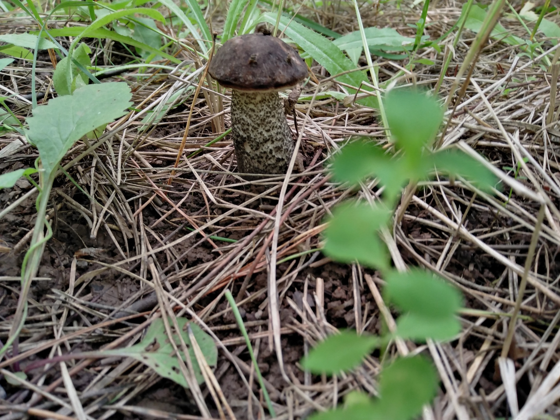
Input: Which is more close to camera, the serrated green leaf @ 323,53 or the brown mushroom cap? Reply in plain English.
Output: The brown mushroom cap is closer.
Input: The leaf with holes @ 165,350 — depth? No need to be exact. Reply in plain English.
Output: Its depth is about 223 mm.
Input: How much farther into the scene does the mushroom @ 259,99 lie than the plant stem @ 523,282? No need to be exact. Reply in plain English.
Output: By about 110 mm.
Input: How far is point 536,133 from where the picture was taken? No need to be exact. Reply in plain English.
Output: 307 mm.
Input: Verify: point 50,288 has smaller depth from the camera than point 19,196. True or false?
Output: true
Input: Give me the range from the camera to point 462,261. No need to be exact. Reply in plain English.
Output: 255 mm, roughly.
